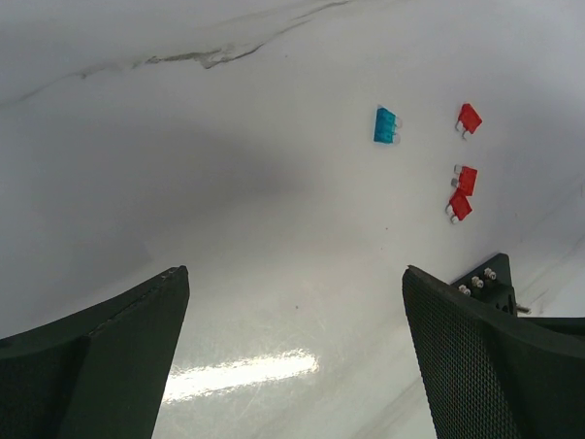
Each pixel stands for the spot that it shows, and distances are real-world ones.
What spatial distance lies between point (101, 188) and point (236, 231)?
6.0 centimetres

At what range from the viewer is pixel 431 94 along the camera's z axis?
9.48 inches

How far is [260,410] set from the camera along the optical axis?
0.627ft

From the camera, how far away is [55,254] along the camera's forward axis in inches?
5.59

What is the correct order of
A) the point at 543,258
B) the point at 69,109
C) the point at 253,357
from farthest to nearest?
the point at 543,258, the point at 253,357, the point at 69,109

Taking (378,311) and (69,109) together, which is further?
(378,311)

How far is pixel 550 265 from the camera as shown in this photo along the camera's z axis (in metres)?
0.33

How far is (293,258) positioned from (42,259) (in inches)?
4.29

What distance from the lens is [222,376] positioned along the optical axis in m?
0.18

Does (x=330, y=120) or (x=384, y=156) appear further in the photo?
(x=384, y=156)

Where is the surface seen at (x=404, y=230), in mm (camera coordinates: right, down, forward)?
(69, 7, 236)

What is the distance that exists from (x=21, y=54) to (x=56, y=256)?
0.239 feet

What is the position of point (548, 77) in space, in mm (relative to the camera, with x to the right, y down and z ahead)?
(212, -117, 311)

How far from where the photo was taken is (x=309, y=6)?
192mm

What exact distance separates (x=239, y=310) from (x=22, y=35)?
0.450 feet

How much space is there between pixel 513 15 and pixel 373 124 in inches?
6.51

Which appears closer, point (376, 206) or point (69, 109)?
point (69, 109)

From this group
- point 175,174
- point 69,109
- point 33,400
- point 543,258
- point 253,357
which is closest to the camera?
point 33,400

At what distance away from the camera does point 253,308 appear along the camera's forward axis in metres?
0.19

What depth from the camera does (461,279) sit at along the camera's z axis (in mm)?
264

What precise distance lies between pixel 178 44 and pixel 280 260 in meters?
0.11

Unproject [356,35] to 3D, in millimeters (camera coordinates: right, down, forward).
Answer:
(35, -101, 208)

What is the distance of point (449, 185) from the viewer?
0.26 meters
